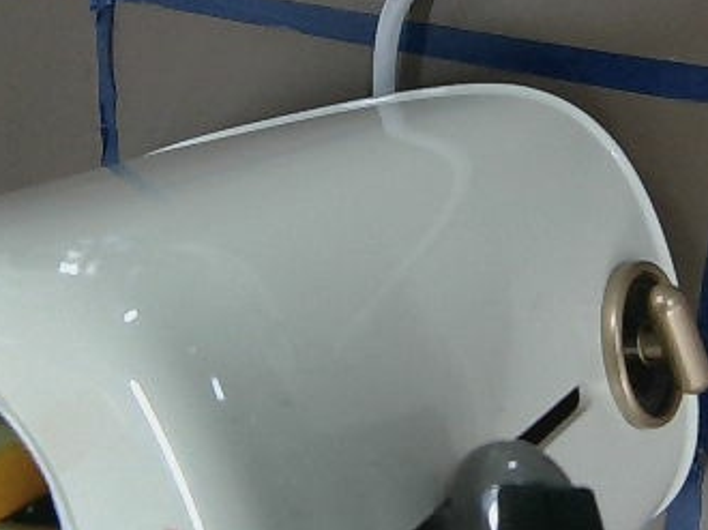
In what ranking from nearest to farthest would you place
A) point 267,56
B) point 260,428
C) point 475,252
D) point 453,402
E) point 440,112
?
point 260,428, point 453,402, point 475,252, point 440,112, point 267,56

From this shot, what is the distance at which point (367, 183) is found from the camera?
0.204 metres

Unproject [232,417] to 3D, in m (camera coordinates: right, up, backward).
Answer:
(-0.018, -0.023, -0.156)

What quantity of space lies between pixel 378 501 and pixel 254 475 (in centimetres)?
2.1

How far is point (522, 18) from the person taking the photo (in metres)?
0.274

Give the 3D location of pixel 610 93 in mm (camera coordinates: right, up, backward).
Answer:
(70, 47, -264)

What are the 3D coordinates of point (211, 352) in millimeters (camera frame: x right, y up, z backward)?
(-22, -13, -160)

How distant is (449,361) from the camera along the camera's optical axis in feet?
0.601

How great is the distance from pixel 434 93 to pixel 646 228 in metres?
0.070

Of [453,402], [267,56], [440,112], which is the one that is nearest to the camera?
[453,402]

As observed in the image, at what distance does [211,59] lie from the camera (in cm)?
35.2

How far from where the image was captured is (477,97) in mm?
259

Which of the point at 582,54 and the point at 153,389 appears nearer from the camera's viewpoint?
the point at 153,389

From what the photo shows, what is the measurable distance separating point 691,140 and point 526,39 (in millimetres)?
55

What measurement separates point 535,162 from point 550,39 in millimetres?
57

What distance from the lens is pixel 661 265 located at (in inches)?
9.60

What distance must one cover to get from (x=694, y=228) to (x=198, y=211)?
0.141 m

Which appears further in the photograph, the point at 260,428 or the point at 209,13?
the point at 209,13

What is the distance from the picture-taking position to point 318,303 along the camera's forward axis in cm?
17.5

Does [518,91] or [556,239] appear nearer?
[556,239]

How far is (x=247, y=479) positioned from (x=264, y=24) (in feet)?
0.691

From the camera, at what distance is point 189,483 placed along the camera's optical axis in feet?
0.510

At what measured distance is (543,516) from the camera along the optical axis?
147 millimetres
